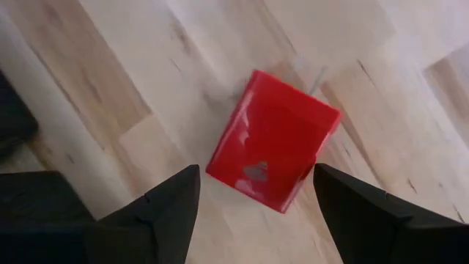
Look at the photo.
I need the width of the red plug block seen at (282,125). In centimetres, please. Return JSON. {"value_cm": 4.1}
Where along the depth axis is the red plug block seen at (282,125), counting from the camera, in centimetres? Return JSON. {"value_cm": 10.3}
